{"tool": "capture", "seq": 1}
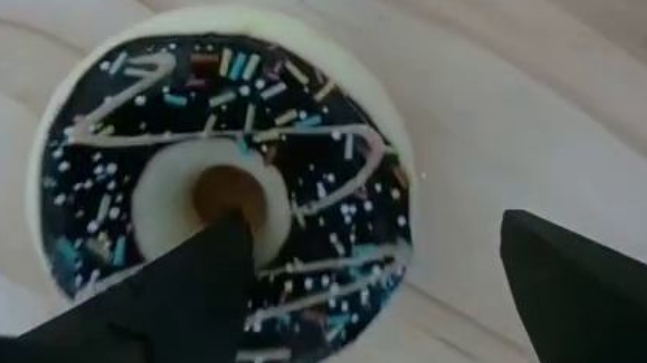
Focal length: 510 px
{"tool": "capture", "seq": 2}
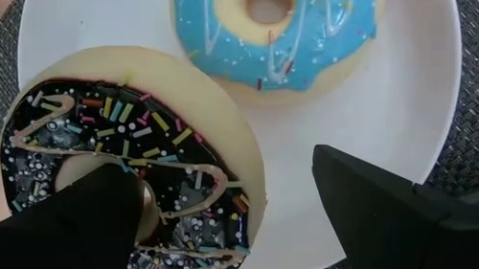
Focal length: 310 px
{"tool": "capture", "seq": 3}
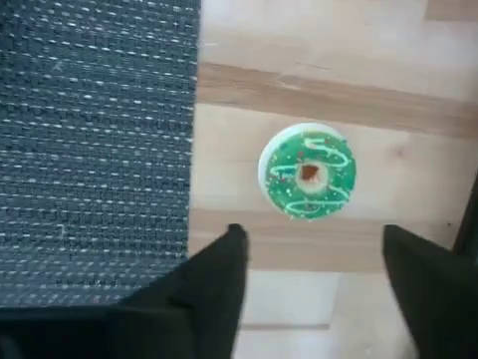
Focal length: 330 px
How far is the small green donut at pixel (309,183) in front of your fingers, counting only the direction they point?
5.5 centimetres
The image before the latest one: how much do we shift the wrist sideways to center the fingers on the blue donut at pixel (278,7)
1.8 centimetres to the right
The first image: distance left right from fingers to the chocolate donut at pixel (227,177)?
3.1 centimetres to the left
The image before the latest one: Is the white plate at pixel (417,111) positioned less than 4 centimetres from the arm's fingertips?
no
